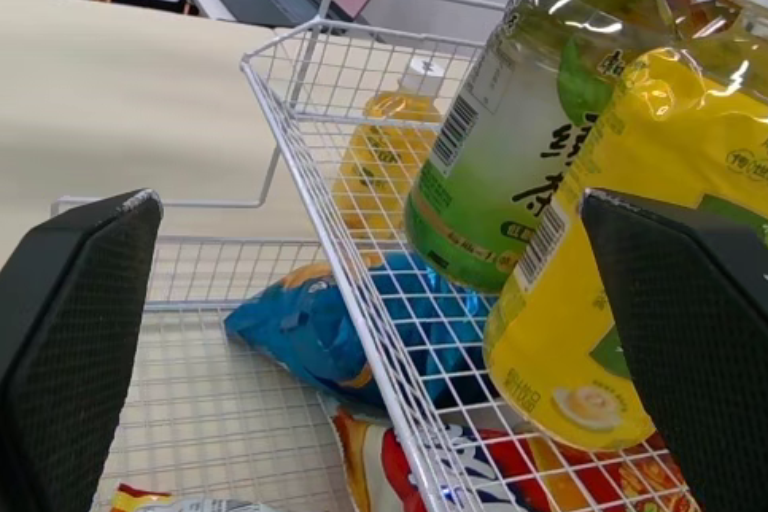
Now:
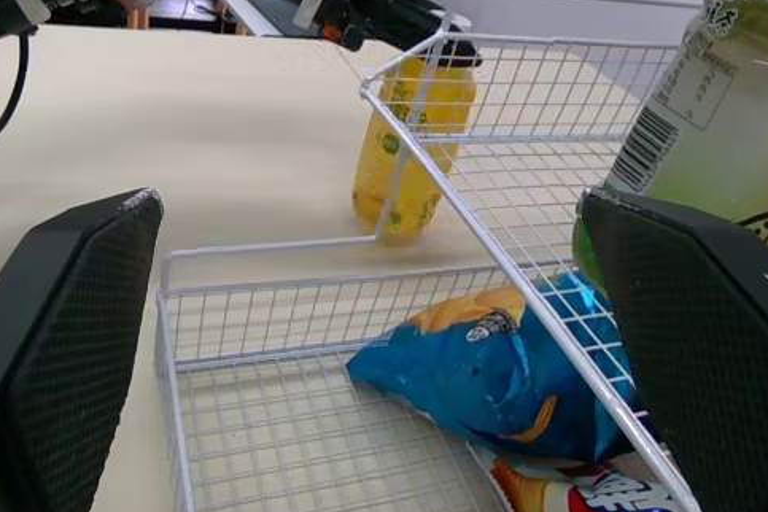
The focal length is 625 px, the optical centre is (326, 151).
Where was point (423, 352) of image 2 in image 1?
[282, 307]
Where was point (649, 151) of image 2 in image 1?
[458, 132]
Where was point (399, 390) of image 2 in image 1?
[263, 342]
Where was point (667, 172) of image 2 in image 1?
[467, 149]
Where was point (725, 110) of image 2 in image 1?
[507, 98]
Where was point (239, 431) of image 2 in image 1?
hidden
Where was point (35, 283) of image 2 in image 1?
on the gripper
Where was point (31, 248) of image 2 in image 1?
on the gripper
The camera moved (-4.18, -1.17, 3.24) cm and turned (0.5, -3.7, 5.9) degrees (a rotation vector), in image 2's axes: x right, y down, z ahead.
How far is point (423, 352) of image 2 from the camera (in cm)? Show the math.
Match in image 1: (282, 307)
Lens distortion: small
Corrected for the turn = (282, 307) rotated by (-0.5, 3.7, -5.9) degrees = (339, 314)
Parallax in x = 339 - 423 = -84 px
Pixels from centre = 339 - 326 = 13 px
Depth = (focal length * move right - pixels from centre * move ahead) / parallax = (625 * (-4.18) - 13 * 3.24) / (-84) = (-2612.5 - 42.12) / (-84) = -2654.62 / (-84) = 31.6 cm
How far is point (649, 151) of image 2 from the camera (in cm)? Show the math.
Match in image 1: (458, 132)
Lens distortion: small
Corrected for the turn = (458, 132) rotated by (-0.5, 3.7, -5.9) degrees = (498, 121)
Parallax in x = 498 - 649 = -151 px
Pixels from centre = 498 - 326 = 172 px
Depth = (focal length * move right - pixels from centre * move ahead) / parallax = (625 * (-4.18) - 172 * 3.24) / (-151) = (-2612.5 - 557.28) / (-151) = -3169.78 / (-151) = 21.0 cm
